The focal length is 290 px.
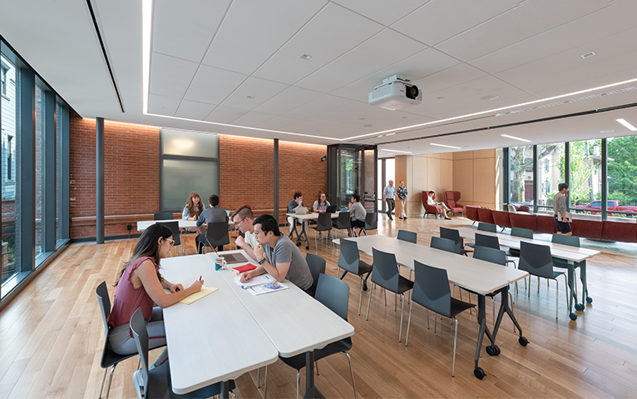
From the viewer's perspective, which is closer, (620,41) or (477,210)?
(620,41)

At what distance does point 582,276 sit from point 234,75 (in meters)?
5.42

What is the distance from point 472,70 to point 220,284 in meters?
4.01

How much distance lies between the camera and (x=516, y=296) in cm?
420

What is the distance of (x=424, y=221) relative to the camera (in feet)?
40.5

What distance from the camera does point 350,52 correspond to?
11.0 feet

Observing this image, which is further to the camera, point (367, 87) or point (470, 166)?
point (470, 166)

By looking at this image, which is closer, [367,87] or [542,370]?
[542,370]

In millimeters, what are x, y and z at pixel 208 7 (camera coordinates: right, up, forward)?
(-976, 1694, 2527)

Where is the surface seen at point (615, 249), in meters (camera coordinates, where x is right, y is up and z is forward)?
(7.42, -1.25, 7.12)

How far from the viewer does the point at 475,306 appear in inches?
109

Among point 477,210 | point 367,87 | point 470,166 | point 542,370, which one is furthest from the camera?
point 470,166

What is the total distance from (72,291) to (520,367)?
566 cm

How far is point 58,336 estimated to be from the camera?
9.86 ft

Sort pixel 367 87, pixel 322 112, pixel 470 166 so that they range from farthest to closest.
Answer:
pixel 470 166
pixel 322 112
pixel 367 87

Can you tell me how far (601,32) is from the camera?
2.79m

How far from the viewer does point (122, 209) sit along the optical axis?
7875mm

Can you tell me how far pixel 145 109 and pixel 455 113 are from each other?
658 centimetres

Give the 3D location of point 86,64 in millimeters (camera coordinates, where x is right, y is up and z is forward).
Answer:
(-3099, 1802, 3818)

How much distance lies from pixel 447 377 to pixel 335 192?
29.5ft

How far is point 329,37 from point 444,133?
6348 millimetres

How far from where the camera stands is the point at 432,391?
2.26 meters

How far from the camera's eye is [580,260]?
3357 millimetres
